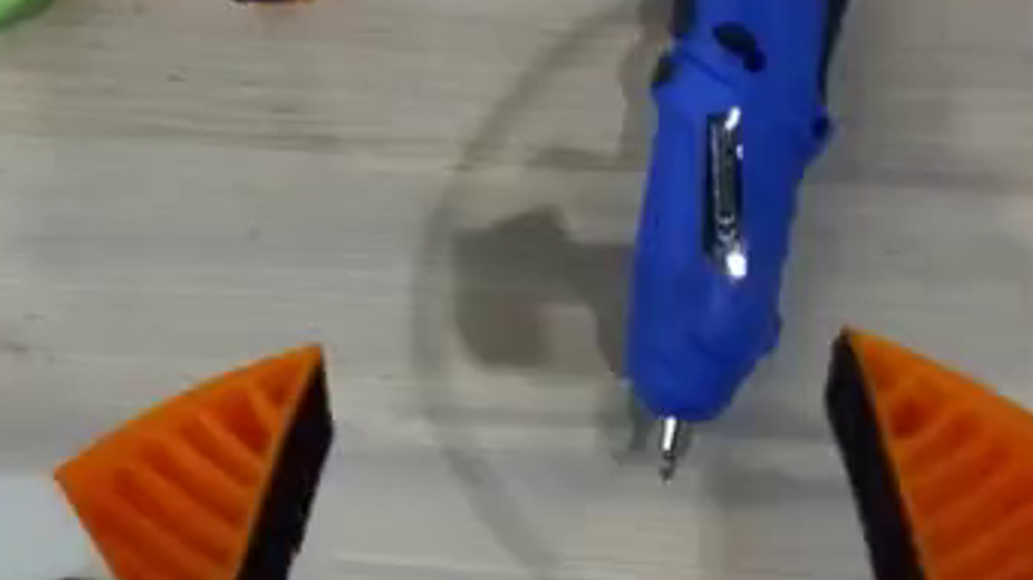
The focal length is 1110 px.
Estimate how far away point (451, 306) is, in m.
0.38
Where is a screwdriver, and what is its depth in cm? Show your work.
Position in the image: (735, 95)
Edges: (652, 121), (826, 141)
Size in the image = √((826 - 652)² + (141 - 121)²) = 175 px
Actual size ≈ 5.3 cm
Depth = focal length × actual size / size in the image = 1110 × 5.3 / 175 = 33.6 cm
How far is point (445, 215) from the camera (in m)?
0.37
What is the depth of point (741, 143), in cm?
31.9
